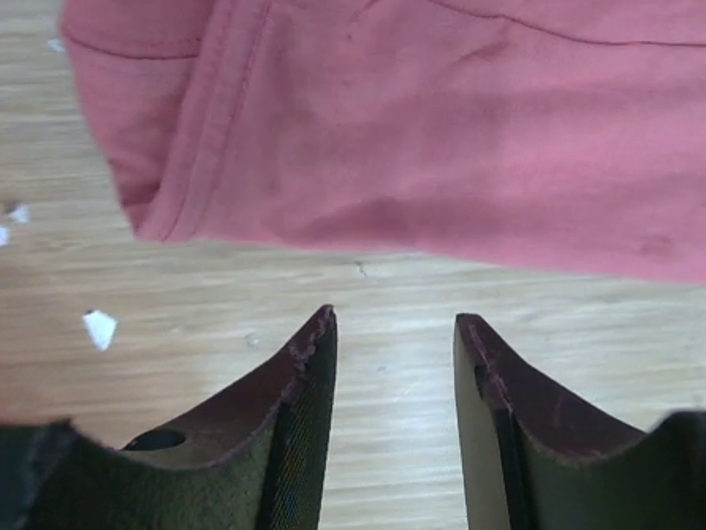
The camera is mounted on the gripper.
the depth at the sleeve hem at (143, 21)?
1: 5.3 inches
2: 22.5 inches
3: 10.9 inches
1
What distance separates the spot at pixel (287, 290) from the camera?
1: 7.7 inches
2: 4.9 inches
1
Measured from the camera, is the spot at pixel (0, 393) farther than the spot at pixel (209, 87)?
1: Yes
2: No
1
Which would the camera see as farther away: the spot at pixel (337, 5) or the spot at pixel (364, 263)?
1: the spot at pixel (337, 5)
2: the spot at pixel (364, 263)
2
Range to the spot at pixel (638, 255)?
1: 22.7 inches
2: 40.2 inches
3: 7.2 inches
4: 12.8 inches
3
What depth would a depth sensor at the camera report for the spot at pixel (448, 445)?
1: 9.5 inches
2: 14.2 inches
1
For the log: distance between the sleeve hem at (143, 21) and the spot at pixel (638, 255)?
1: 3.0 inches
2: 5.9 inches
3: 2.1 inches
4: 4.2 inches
2
